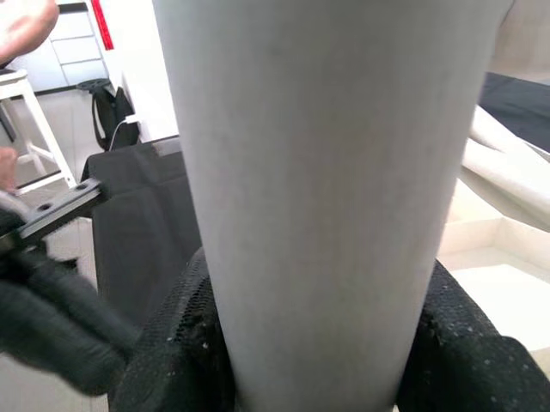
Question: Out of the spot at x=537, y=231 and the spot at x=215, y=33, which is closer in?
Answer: spot at x=215, y=33

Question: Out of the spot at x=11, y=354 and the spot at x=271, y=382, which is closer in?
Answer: spot at x=271, y=382

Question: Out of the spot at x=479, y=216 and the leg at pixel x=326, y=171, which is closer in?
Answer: leg at pixel x=326, y=171

